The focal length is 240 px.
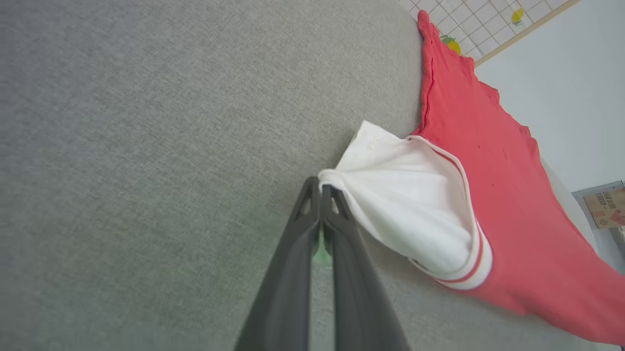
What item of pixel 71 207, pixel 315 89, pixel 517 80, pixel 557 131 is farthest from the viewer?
pixel 557 131

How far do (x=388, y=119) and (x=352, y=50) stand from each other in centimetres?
7.2

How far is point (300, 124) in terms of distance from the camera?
0.537 ft

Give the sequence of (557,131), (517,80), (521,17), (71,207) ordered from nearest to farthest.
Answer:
1. (71,207)
2. (521,17)
3. (517,80)
4. (557,131)

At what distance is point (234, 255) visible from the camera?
12.6cm

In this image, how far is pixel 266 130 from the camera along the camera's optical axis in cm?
15.0

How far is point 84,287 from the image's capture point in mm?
96

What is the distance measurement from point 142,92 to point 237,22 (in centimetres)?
8.3

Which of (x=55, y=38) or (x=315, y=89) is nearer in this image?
(x=55, y=38)

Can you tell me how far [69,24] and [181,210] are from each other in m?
0.11

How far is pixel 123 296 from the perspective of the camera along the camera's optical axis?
0.336 feet

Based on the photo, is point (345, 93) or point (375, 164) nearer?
point (375, 164)

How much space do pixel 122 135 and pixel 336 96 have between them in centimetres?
14.0

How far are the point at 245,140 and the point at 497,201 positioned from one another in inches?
10.46

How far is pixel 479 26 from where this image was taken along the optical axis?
0.74 m

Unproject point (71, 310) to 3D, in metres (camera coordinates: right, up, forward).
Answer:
(-0.100, -0.061, 0.092)

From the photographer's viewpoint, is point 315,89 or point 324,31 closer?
point 315,89

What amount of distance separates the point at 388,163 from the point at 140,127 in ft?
0.48

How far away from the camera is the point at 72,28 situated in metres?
0.12

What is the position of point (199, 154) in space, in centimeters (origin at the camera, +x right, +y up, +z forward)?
(-6.1, 0.6, 12.9)

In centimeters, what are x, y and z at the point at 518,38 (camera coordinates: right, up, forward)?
(66.4, 41.0, 73.3)

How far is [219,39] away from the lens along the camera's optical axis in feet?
0.51

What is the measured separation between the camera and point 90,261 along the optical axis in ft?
0.33
